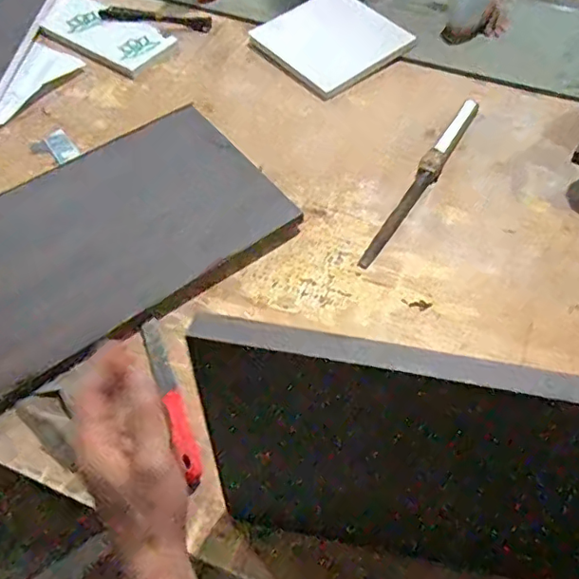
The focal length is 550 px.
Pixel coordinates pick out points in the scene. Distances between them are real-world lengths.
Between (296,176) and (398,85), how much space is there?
0.29m

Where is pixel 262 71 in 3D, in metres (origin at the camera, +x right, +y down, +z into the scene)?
(-0.050, -0.407, 1.017)

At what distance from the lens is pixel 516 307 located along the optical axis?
730 mm

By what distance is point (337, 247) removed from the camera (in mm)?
798

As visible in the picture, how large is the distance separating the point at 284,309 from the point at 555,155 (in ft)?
1.78

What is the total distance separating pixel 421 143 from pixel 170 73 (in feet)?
1.57

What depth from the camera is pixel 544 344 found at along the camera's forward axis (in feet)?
2.32

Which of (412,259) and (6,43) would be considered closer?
(412,259)

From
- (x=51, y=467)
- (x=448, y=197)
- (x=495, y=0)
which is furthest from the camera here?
(x=495, y=0)

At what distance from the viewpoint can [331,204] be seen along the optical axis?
840 millimetres

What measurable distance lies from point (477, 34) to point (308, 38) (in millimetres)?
346

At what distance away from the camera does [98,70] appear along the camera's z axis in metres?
1.03

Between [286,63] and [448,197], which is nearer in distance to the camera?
[448,197]

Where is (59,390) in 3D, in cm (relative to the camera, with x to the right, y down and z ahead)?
(-27.7, 12.1, 69.9)

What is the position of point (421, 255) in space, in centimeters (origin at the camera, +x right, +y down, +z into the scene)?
(19.0, -4.9, 78.1)

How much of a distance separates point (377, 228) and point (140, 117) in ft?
1.54

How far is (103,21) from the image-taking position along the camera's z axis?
42.70 inches

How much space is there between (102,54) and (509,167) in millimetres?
768

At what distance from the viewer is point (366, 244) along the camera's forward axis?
79.3cm

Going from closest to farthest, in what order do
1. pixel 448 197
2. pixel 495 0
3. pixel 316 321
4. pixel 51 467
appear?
1. pixel 51 467
2. pixel 316 321
3. pixel 448 197
4. pixel 495 0

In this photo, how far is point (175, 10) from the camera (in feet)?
3.65

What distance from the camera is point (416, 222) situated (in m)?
0.81
